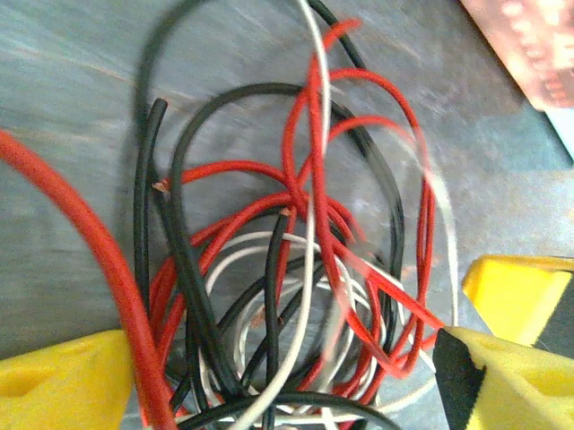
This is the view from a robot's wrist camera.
Lining the jaws up with the pink basket at (529, 46) requires a translation of 136 millimetres to the right and 72 millimetres up.
The distance between the lens and the pink basket at (529, 46) is 198 millimetres.
